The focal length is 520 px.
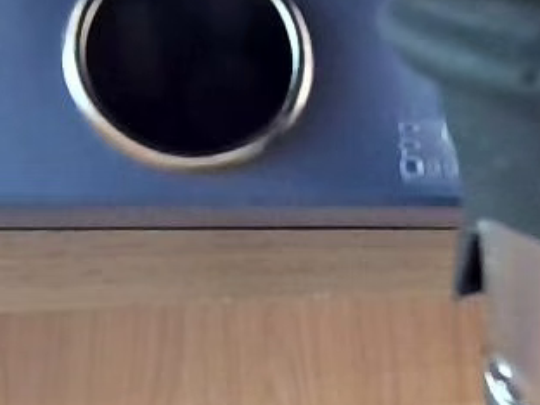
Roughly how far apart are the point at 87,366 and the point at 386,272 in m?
0.268

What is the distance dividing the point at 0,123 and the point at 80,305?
3.9cm

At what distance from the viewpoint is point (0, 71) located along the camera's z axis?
8.3 cm

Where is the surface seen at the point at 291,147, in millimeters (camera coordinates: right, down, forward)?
(4, -10, 95)

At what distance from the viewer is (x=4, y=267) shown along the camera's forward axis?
0.334 feet

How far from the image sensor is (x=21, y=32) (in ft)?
0.268

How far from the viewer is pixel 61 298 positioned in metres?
0.104

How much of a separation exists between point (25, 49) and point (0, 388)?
11.44 inches

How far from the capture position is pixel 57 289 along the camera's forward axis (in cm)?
10.4

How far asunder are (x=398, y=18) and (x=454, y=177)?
4.2 centimetres

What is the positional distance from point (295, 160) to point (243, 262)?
0.079ft

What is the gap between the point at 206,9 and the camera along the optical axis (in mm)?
92

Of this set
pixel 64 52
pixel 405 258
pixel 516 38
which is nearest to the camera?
pixel 516 38

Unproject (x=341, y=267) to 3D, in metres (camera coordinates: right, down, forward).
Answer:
(0.015, 0.013, 0.110)

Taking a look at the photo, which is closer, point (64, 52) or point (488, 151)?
point (488, 151)

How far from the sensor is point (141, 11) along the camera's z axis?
0.288ft

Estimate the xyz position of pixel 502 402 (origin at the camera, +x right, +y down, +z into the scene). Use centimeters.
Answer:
(3.0, 2.5, 7.2)

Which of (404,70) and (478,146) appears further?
(404,70)

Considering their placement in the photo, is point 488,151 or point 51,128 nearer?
point 488,151

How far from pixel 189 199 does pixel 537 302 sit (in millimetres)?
53

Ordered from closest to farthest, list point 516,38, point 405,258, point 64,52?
point 516,38 → point 64,52 → point 405,258

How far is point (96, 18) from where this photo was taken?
0.084 meters

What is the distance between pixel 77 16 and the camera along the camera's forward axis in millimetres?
77
